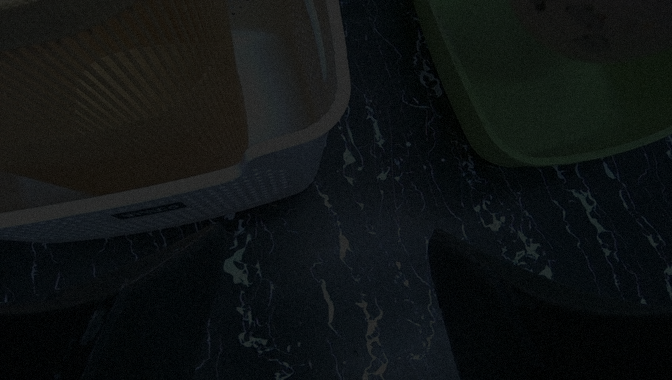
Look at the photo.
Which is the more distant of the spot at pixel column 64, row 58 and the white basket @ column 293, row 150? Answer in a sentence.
The white basket @ column 293, row 150 is farther.

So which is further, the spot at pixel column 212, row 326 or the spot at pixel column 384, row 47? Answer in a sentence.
I'd go with the spot at pixel column 384, row 47.

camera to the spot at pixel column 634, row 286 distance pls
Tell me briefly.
Approximately 0.416 m.

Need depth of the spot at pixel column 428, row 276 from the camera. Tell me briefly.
Approximately 0.402 m.

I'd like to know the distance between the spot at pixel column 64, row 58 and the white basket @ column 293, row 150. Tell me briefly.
Somewhere around 0.131 m.

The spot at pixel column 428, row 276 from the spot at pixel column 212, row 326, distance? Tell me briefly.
Looks like 0.250 m.

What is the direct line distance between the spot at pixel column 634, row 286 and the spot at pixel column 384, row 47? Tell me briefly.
Close to 0.440 m.

